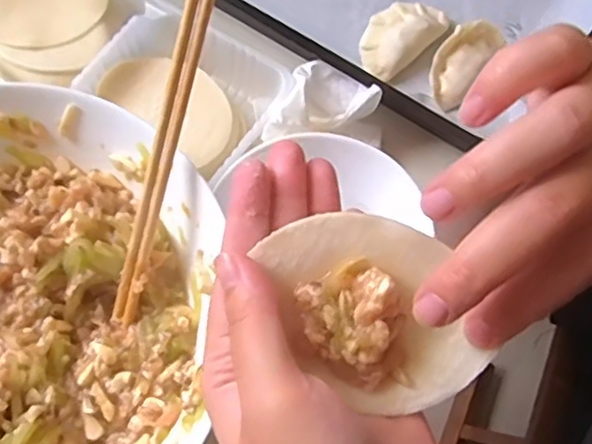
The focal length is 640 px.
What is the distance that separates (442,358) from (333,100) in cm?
19.9

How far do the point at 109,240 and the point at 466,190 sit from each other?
0.613ft

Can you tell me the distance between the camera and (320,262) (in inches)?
8.65

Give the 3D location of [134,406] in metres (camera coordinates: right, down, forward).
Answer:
(-0.073, 0.083, 0.279)

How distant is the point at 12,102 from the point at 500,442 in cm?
66.9

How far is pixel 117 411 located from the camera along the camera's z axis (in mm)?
274

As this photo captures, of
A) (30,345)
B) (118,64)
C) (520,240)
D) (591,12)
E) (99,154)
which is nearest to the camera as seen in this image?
(520,240)

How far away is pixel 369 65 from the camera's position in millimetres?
410

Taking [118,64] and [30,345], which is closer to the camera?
[30,345]

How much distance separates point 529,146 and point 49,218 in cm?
23.1

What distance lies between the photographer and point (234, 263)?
0.214m

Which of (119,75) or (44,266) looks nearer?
(44,266)

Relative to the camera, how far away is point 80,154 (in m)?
0.324

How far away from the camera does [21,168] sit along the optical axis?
1.067ft

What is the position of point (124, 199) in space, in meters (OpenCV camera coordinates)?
(-0.089, -0.011, 0.323)

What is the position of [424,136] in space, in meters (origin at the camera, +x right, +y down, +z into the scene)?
(0.077, -0.051, 0.393)

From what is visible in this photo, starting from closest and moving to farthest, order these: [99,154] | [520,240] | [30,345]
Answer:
[520,240]
[30,345]
[99,154]

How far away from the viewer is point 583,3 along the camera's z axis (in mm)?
430

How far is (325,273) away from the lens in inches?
8.63

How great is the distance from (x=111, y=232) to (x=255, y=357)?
141mm

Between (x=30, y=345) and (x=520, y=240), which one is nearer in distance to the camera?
(x=520, y=240)

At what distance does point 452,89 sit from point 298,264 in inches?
8.62

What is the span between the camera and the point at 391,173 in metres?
0.335
